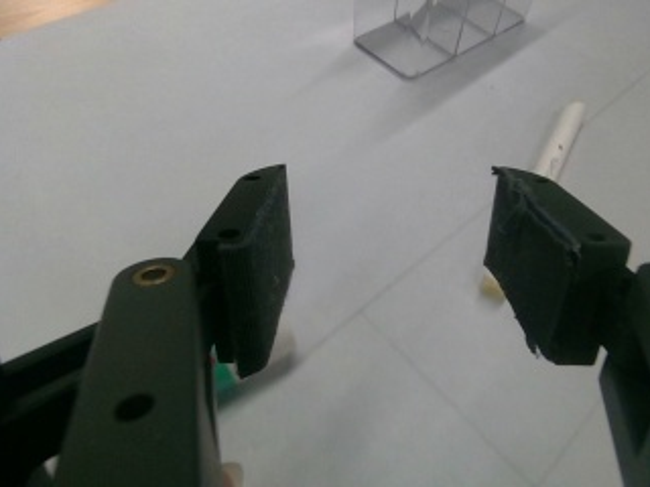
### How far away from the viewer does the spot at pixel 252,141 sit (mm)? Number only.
249

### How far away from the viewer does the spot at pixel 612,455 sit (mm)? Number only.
154

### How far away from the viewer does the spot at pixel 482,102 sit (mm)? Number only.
265

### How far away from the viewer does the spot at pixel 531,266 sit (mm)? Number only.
91

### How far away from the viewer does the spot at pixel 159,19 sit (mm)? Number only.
321

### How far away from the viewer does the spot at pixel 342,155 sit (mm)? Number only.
242

